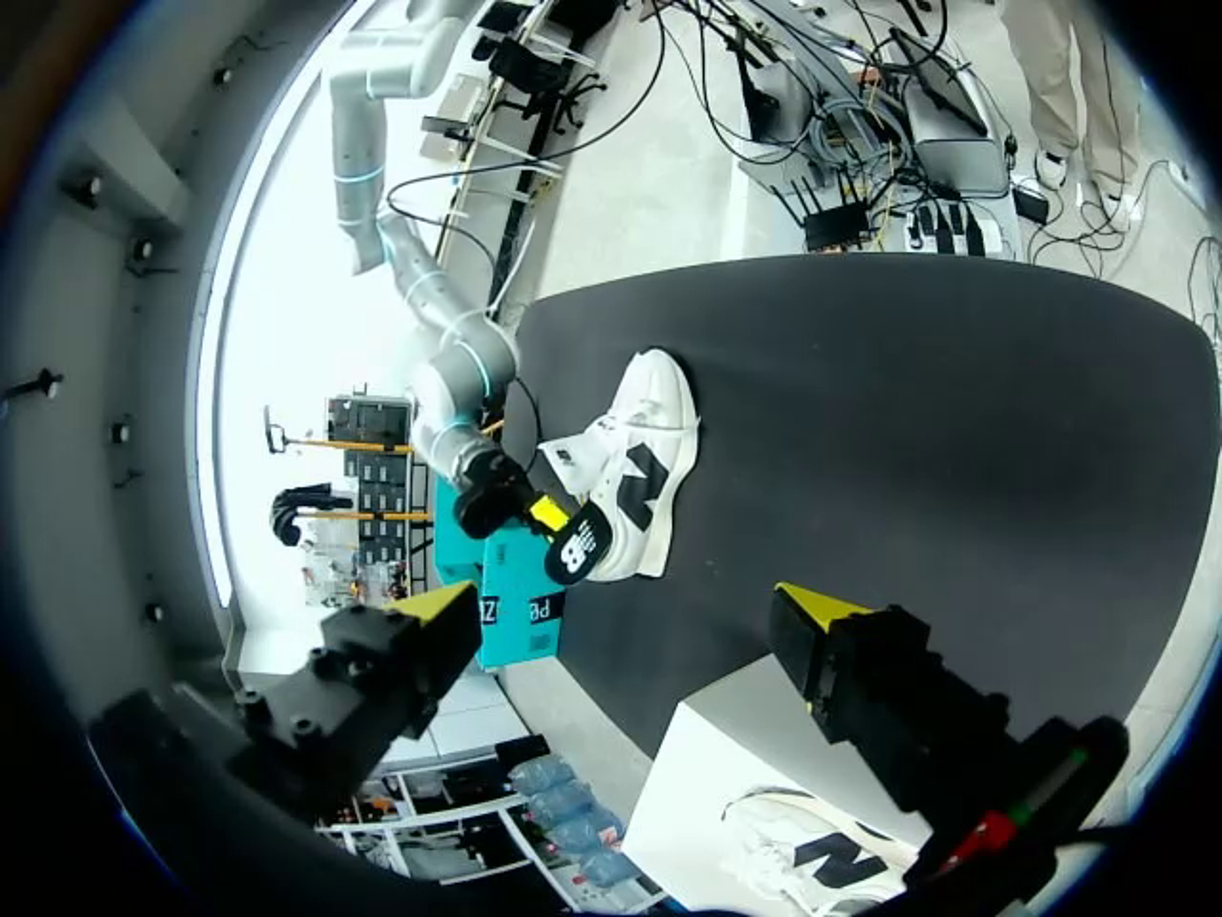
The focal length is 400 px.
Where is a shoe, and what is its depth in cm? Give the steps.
Position in the image: (631, 463)
Endpoints: (572, 493), (697, 447)
Apparent size = sqrt((697 - 572)^2 + (493 - 447)^2) = 133 px
Actual size ≈ 15.1 cm
Distance from the camera = focal length * actual size / apparent size = 400 * 15.1 / 133 = 45.4 cm
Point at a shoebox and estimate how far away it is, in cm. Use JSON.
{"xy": [745, 736], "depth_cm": 22.7}
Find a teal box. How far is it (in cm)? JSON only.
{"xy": [520, 597], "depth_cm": 62.9}
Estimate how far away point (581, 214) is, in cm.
229.3
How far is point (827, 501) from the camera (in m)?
0.331
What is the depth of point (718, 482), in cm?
43.5
